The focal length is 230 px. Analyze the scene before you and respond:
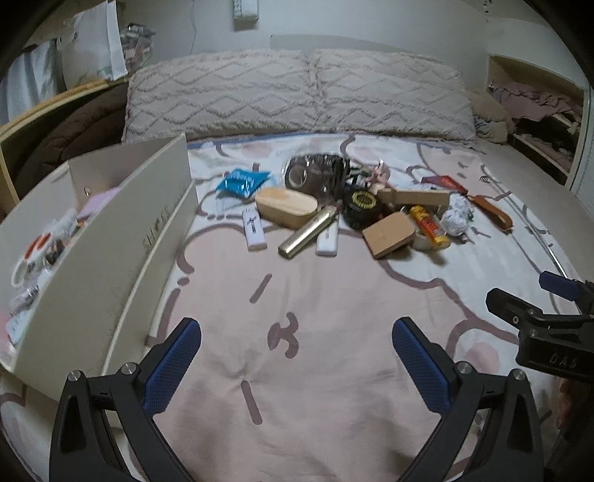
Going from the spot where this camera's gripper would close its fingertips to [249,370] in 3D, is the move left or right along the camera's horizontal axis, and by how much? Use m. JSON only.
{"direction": "left", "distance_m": 0.033}

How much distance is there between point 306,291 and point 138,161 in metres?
0.30

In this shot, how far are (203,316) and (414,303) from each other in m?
0.19

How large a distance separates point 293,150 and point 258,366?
389mm

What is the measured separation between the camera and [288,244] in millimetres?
236

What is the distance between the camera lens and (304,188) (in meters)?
0.28

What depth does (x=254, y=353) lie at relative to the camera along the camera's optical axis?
0.528 ft

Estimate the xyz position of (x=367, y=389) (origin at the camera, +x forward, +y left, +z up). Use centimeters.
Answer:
(13.7, -5.2, -9.6)

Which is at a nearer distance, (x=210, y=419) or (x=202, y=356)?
(x=210, y=419)

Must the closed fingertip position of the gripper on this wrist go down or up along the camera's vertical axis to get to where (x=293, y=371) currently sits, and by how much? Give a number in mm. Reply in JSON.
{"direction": "down", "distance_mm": 50}

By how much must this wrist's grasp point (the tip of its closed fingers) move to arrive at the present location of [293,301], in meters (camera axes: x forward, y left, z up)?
(0.064, 0.001, -0.006)

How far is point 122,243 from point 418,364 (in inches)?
8.04

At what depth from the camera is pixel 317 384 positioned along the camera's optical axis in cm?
14.3

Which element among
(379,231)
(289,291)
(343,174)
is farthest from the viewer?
(343,174)

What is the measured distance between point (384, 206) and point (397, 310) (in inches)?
5.67

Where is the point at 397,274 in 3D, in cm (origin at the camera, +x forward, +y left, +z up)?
(21.1, -10.2, -2.0)

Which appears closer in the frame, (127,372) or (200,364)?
(127,372)

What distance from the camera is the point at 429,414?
114 millimetres

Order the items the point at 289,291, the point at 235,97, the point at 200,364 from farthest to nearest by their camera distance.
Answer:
the point at 235,97 → the point at 289,291 → the point at 200,364

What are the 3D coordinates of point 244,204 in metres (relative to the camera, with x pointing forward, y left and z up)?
(0.306, 0.069, 0.070)

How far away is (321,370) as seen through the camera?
15.1 centimetres

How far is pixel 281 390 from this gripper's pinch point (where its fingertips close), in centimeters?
6.2

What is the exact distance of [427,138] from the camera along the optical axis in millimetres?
612

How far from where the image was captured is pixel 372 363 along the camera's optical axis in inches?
5.96

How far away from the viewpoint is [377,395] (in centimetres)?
13.3

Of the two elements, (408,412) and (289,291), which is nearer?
(408,412)

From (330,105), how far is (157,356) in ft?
2.53
